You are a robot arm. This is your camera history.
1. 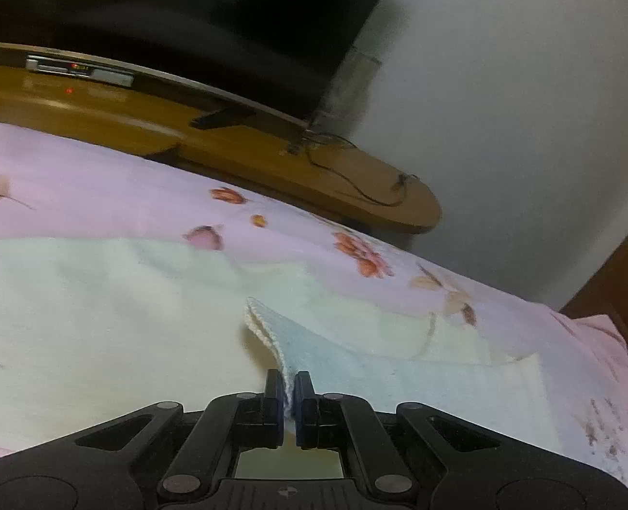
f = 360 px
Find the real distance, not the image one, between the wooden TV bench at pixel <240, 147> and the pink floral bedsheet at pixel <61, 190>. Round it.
about 47 cm
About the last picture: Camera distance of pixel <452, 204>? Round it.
about 123 cm
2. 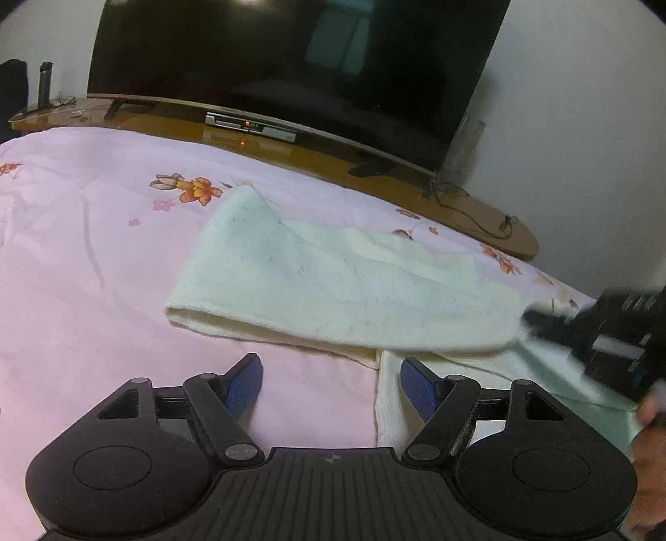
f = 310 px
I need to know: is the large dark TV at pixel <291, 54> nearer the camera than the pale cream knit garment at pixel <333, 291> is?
no
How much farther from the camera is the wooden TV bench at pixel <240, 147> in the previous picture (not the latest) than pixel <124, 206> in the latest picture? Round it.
46 cm
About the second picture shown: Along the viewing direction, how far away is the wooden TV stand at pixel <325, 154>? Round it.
about 79 cm
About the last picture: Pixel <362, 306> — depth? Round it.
about 19 cm
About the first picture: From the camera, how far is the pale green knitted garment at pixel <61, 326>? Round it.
about 15 cm
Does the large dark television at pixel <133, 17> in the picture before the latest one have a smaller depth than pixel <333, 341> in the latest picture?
no
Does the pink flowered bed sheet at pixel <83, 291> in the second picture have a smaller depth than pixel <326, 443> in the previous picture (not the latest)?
no
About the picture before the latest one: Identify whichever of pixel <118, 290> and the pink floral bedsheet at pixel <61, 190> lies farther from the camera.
the pink floral bedsheet at pixel <61, 190>
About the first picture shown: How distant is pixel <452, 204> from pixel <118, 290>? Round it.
about 122 cm
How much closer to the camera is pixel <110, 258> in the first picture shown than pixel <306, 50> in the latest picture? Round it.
41 cm
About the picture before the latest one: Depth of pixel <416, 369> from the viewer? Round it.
about 26 cm
